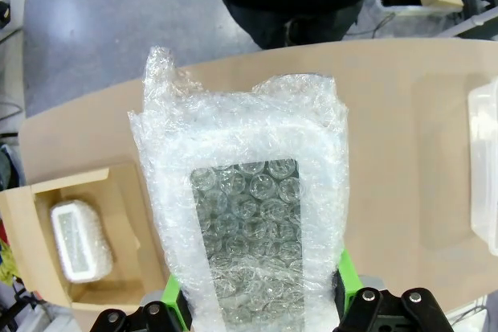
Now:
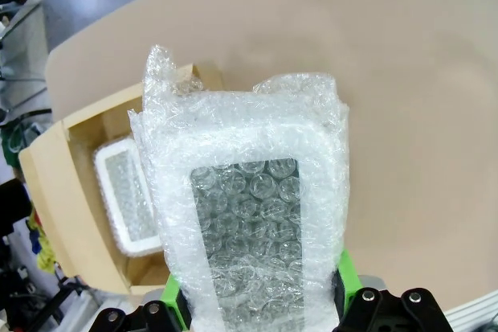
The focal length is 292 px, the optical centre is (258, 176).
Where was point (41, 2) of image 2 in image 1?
[22, 28]
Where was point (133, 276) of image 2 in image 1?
[74, 296]
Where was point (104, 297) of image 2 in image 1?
[56, 313]
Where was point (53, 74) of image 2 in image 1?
[24, 139]
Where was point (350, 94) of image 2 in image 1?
hidden
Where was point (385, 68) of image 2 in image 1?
hidden
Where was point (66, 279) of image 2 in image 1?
[22, 292]
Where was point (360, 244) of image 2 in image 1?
hidden
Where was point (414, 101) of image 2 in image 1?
hidden
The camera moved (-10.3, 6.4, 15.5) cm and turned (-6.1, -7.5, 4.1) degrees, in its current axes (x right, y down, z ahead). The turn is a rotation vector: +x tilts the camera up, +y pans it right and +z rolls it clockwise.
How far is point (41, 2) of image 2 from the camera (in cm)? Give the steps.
Match in image 1: (22, 28)
Lens distortion: too large to triangulate
Estimated depth ≈ 117.1 cm
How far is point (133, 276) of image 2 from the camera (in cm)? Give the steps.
Match in image 1: (74, 296)
Lens distortion: too large to triangulate
Estimated depth ≈ 35.2 cm
